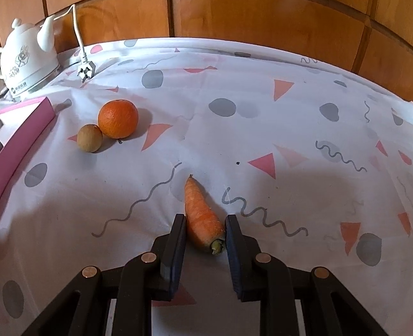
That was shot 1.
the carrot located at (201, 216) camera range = 11.5 centimetres
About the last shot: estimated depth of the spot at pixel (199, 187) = 14.4 centimetres
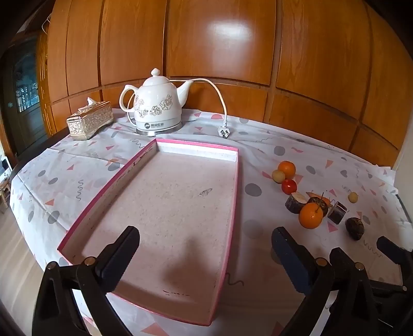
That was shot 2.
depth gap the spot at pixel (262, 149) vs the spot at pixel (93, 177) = 11.1 centimetres
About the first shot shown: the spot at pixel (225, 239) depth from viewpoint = 10.9 centimetres
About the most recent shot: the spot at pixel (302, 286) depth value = 5.6 centimetres
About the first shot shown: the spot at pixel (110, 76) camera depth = 25.3 centimetres
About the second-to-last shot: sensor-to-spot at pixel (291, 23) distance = 26.2 centimetres
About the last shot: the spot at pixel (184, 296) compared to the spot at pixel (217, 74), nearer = The spot at pixel (184, 296)
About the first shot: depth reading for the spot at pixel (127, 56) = 32.3 centimetres
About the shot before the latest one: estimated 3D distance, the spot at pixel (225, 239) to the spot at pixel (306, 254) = 5.8 centimetres
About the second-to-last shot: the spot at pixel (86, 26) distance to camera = 30.8 centimetres
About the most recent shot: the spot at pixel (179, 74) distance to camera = 47.3 centimetres
